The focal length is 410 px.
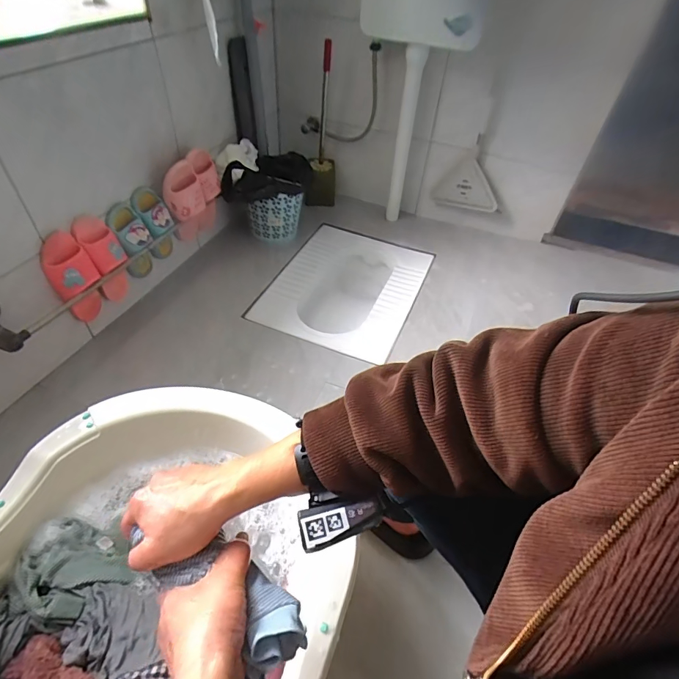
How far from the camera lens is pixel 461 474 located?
0.310 m

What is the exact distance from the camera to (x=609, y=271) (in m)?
1.399

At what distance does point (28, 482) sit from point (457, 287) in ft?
3.889

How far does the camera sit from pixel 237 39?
45.79 inches

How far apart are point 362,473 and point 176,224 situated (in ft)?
3.407

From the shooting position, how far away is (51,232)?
2.937 ft

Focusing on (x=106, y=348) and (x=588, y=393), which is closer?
(x=588, y=393)

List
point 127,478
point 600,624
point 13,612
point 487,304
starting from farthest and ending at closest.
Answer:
point 487,304 > point 127,478 > point 13,612 > point 600,624

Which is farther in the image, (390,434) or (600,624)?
(390,434)

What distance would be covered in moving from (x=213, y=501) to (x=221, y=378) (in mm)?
704

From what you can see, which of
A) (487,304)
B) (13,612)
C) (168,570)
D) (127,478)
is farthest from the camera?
(487,304)

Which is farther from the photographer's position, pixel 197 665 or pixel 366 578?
pixel 366 578

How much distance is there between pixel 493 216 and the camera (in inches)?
58.30

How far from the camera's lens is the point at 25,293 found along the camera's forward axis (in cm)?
82.7

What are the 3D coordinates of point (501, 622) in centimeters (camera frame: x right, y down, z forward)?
(9.9, 17.4, 25.3)

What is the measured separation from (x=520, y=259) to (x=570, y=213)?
36.6cm

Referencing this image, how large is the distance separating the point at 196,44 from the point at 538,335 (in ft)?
4.103

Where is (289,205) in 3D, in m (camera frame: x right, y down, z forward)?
(-0.162, -0.432, 1.331)

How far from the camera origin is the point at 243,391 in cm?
100.4

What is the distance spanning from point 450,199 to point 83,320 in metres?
1.238

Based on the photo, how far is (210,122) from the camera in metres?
1.316

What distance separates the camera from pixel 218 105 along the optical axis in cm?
126.0

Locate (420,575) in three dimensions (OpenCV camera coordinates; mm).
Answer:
(145, 421, 735)
